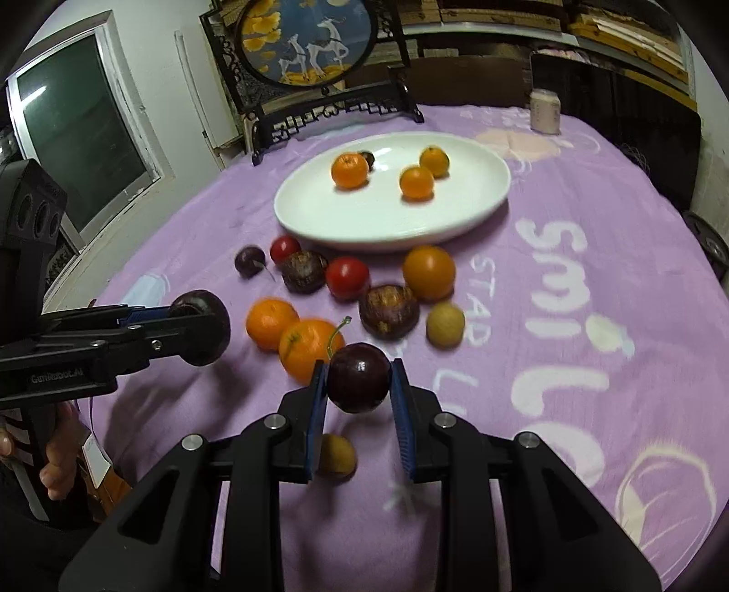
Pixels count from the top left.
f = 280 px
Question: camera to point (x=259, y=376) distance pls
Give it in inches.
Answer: It's roughly 7.0 inches from the lens.

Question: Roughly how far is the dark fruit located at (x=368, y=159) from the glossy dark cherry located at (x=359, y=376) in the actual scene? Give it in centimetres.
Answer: 30.3 centimetres

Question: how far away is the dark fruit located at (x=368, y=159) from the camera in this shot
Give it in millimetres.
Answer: Depth: 326 millimetres.

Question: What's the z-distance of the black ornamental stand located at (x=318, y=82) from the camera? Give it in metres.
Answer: Estimated at 0.478 metres.

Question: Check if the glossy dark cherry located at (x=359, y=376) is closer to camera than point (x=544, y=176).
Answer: yes

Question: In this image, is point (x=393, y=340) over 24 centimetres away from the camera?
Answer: no

